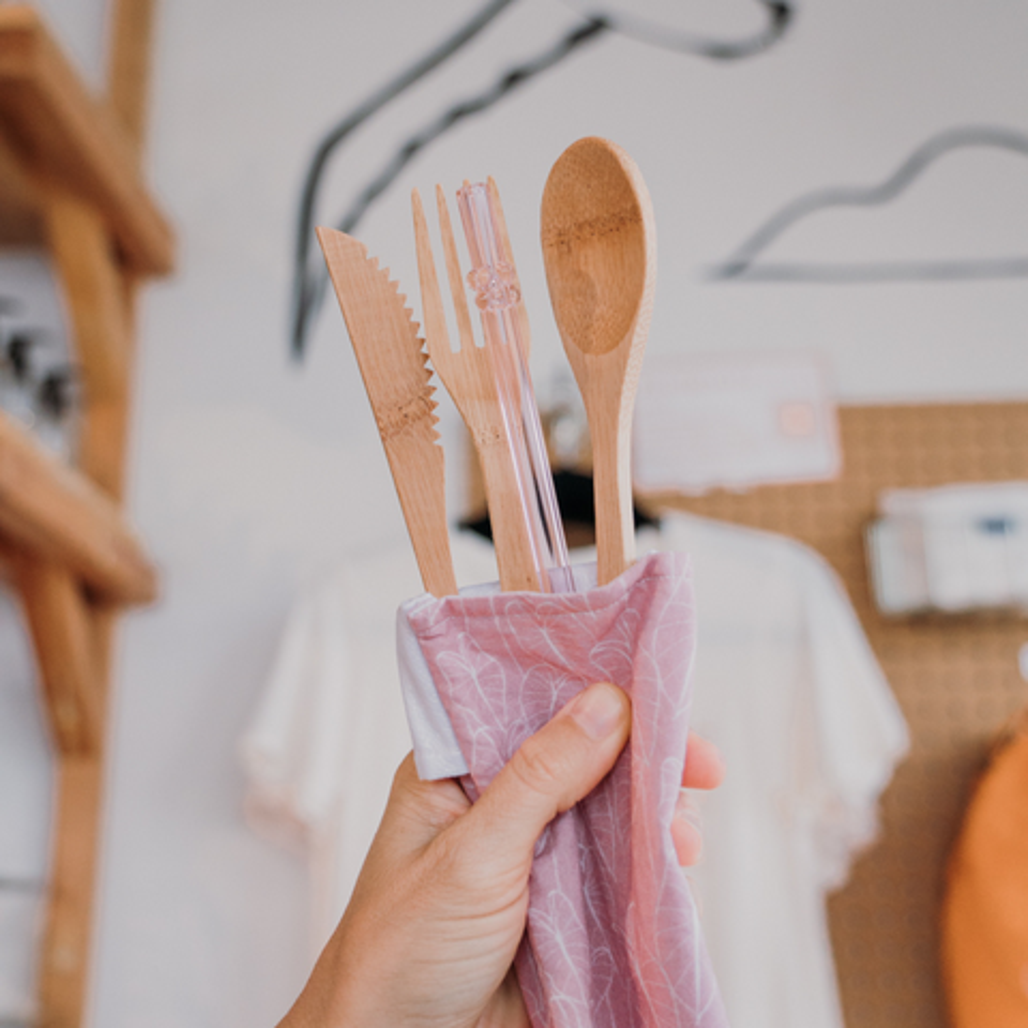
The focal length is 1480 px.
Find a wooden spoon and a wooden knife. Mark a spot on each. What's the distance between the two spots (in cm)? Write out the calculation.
Wooden spoon: at (602, 313), depth: about 44.4 cm
Wooden knife: at (395, 397), depth: about 44.9 cm
Difference across the image: about 6.8 cm
Depth difference = 44.9 - 44.4 = 0.5 cm
Total distance = sqrt(difference across the image^2 + depth difference^2) = sqrt(6.8^2 + 0.5^2) = 6.8 cm
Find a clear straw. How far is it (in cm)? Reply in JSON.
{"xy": [512, 380], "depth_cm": 45.6}
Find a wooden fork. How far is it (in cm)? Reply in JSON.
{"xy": [476, 401], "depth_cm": 45.7}
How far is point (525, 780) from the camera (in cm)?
44.1
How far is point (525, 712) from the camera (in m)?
0.461
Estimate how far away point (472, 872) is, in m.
0.448
